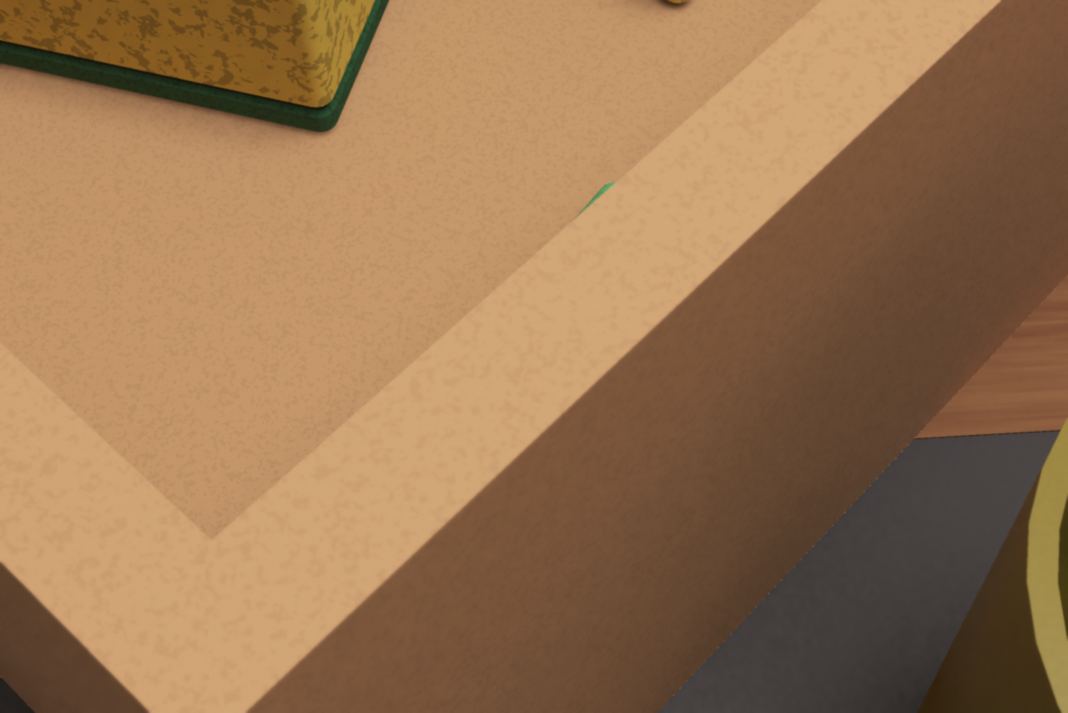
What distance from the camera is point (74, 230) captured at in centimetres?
30.9

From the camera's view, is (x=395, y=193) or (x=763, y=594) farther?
(x=395, y=193)

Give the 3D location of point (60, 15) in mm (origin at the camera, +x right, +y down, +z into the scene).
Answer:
(-83, -60, 310)

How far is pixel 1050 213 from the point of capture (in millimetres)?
262

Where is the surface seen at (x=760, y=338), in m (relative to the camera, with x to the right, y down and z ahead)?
(0.024, -0.002, 0.187)

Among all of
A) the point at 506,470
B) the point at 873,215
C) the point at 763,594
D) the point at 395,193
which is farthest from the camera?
the point at 395,193

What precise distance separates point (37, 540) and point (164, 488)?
135mm

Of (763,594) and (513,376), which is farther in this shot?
(763,594)

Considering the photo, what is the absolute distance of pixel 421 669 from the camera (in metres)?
0.17

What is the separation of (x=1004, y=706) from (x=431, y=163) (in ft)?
0.54

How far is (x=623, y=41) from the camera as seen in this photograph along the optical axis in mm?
330

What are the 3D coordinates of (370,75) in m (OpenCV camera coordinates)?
(-0.030, -0.052, 0.326)

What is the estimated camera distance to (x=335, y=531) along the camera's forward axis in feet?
0.49

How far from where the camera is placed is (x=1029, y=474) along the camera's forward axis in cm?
28.6

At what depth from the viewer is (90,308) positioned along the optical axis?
30.0cm

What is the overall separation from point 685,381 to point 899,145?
1.34 inches

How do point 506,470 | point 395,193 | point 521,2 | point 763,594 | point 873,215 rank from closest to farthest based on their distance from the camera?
point 506,470, point 873,215, point 763,594, point 395,193, point 521,2

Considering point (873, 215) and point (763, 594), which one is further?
point (763, 594)

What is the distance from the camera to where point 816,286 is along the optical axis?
191 millimetres

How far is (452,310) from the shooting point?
29.9 centimetres

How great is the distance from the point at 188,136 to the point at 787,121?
173 mm

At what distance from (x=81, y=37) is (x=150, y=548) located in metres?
0.19

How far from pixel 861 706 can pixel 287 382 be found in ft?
0.35
